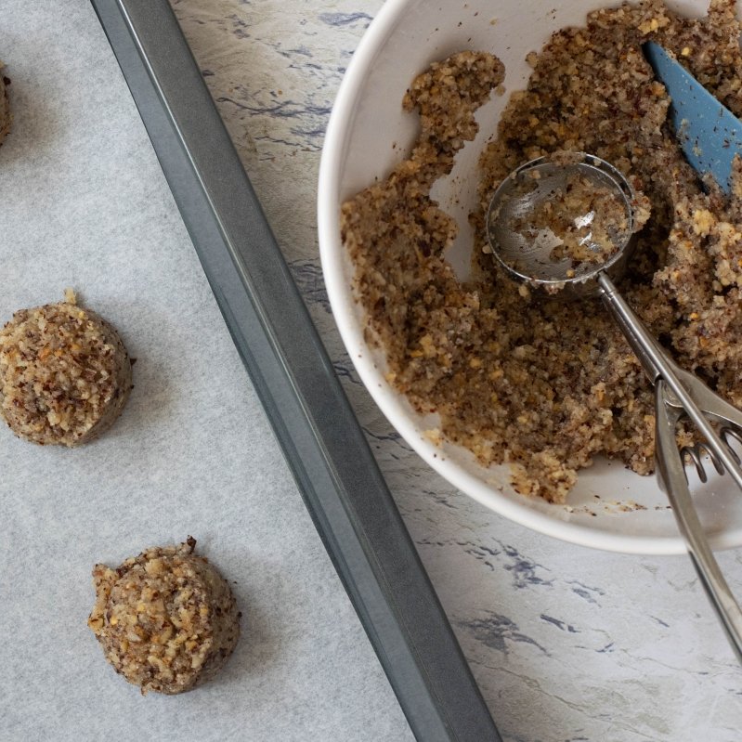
The estimated width of the cookie dough ball near 164,618 is 5 centimeters.
